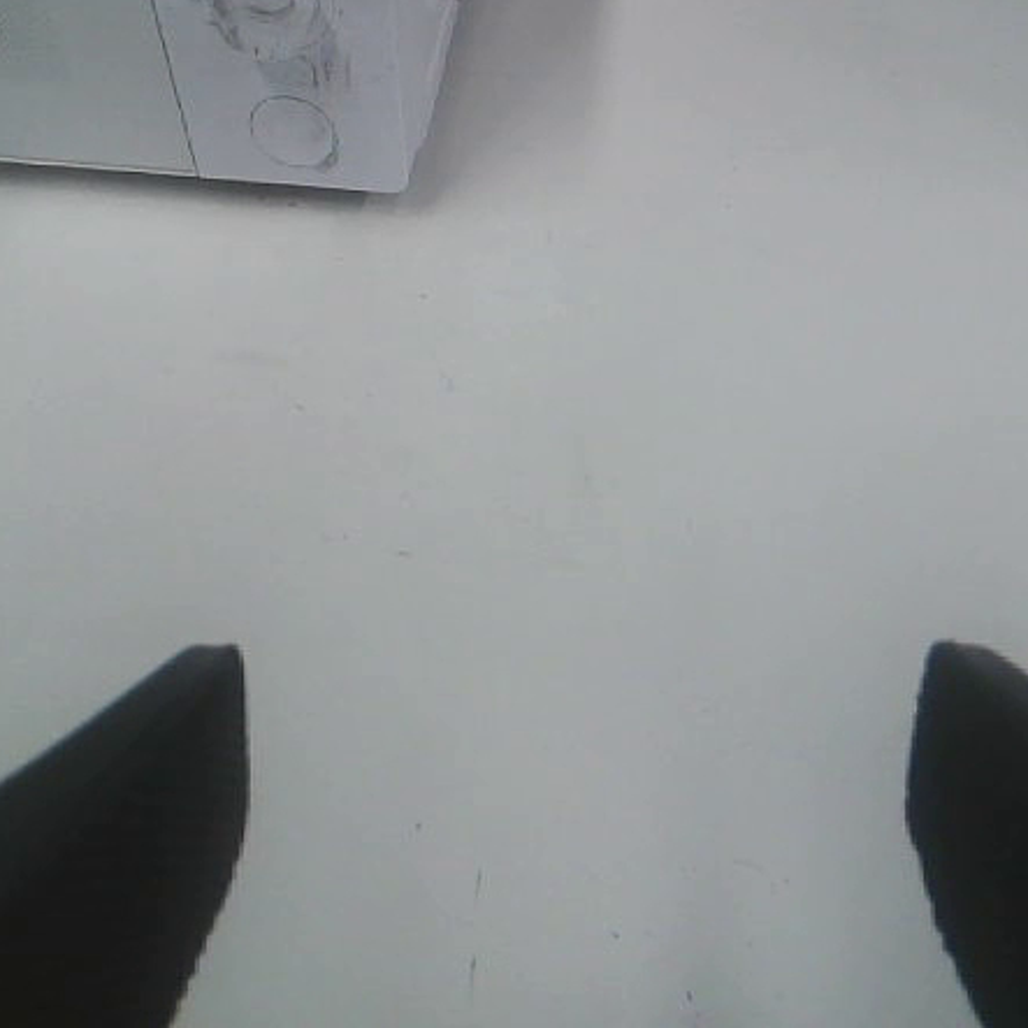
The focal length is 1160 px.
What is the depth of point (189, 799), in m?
0.102
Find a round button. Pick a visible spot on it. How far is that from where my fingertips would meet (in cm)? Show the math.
Where the fingertips would meet: pixel (586, 728), depth ≈ 12.0 cm
Round button: pixel (293, 133), depth ≈ 49.4 cm
Forward = object depth − fingertip depth = 49.4 − 12.0 = 37.4 cm
Right of the fingertips ≈ -12.4 cm
Down from the fingertips ≈ -15.6 cm
Total distance = √(forward² + right² + down²) = √(37.4² + (-12.4)² + (-15.6)²) = 42.4 cm
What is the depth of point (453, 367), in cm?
47.3
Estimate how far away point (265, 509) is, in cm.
42.5
